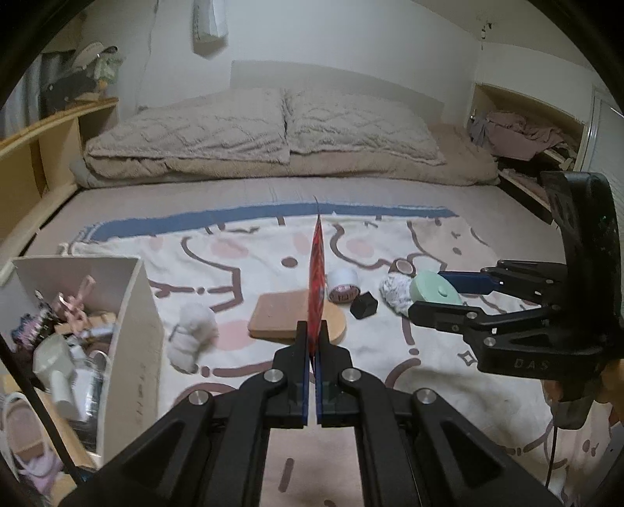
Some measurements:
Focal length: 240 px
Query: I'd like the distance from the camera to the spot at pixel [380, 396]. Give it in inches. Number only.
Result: 2.6
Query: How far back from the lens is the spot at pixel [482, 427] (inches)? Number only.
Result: 6.9
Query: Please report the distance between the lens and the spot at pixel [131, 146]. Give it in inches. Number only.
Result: 20.5
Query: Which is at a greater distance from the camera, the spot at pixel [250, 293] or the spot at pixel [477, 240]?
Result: spot at pixel [477, 240]
